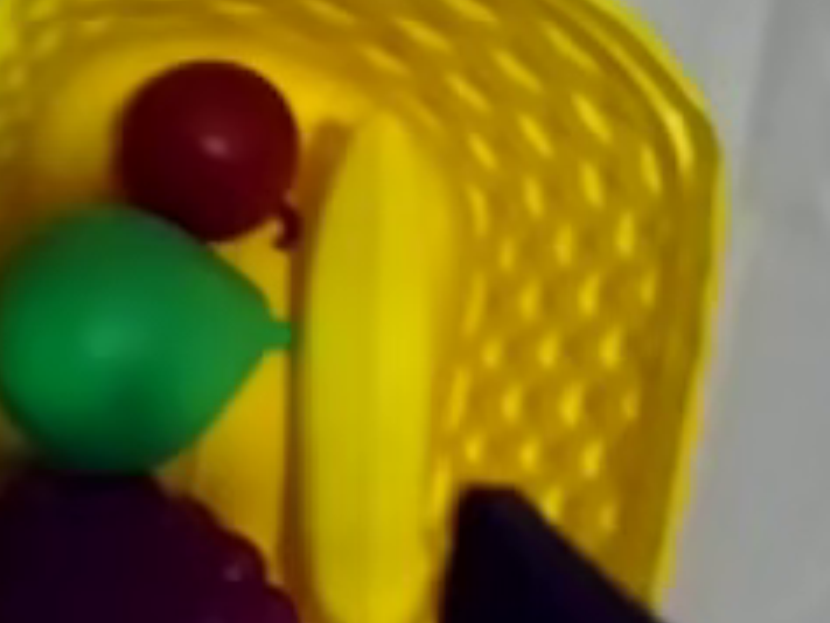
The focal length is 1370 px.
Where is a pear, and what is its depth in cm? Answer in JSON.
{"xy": [117, 341], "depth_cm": 30.5}
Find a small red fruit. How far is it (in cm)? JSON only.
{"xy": [211, 145], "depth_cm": 33.4}
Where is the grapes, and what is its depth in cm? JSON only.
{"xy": [124, 610], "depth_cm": 30.3}
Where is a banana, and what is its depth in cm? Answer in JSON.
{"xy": [369, 362], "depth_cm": 35.3}
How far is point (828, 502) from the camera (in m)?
0.428
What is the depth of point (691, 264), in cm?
31.2
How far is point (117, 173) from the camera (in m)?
0.356
